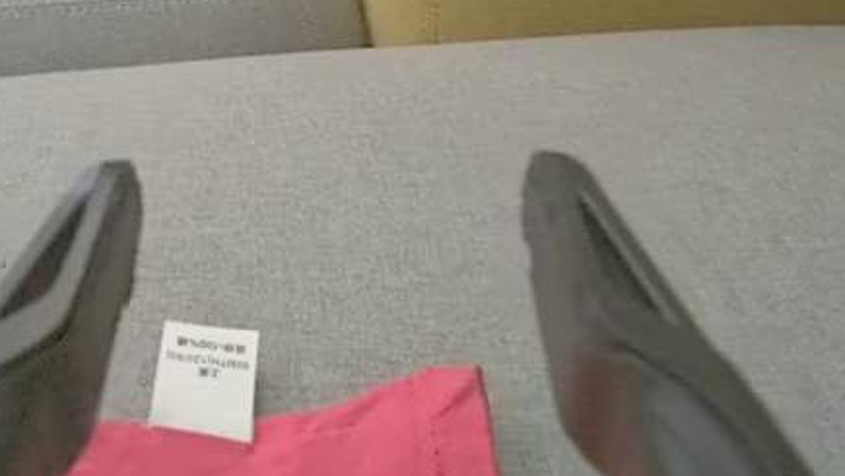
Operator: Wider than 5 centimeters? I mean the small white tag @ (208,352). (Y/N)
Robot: N
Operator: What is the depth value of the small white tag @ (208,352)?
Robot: 0.260 meters
